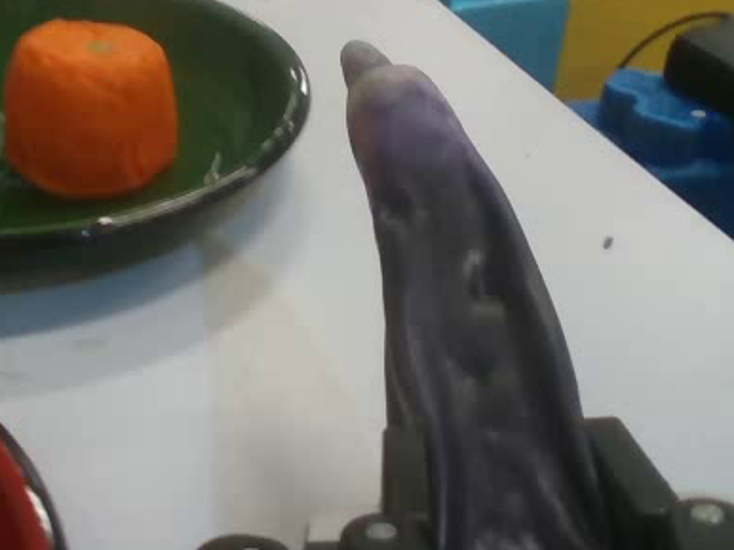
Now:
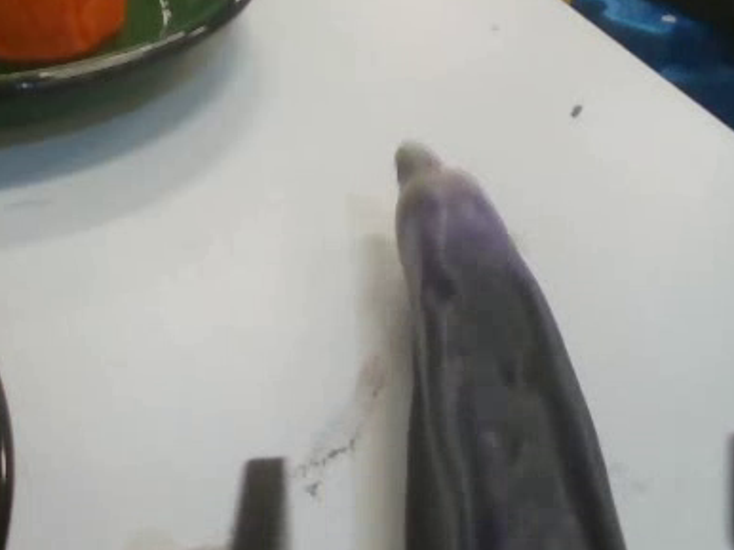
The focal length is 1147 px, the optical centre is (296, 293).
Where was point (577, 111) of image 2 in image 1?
[608, 243]
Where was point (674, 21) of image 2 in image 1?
[703, 116]
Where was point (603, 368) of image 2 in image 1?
hidden
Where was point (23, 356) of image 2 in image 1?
[83, 502]
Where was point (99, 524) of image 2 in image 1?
out of view
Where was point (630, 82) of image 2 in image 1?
[662, 213]
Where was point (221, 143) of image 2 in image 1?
[268, 279]
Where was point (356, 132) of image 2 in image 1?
hidden
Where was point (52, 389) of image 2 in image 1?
[111, 536]
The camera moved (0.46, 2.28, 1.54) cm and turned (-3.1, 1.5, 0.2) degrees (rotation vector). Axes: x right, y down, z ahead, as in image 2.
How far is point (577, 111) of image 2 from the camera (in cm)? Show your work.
In image 1: (608, 243)
Lens distortion: small
Without the rotation = (608, 243) rotated by (3.1, -1.5, -0.2) degrees = (577, 180)
Parallax in y = 180 − 111 = 69 px
Pixels from centre = 180 − 293 = -113 px
Depth = (focal length × move down − pixels from centre × move ahead) / parallax = (1147 × 2.28 − (-113) × 1.54) / 69 = (2615.16 − (-174.02)) / 69 = 2789.18 / 69 = 40.4 cm
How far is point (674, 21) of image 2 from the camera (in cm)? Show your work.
In image 1: (703, 116)
Lens distortion: small
Without the rotation = (703, 116) rotated by (3.1, -1.5, -0.2) degrees = (673, 52)
Parallax in y = 52 − 21 = 31 px
Pixels from centre = 52 − 293 = -241 px
Depth = (focal length × move down − pixels from centre × move ahead) / parallax = (1147 × 2.28 − (-241) × 1.54) / 31 = (2615.16 − (-371.14)) / 31 = 2986.3 / 31 = 96.3 cm
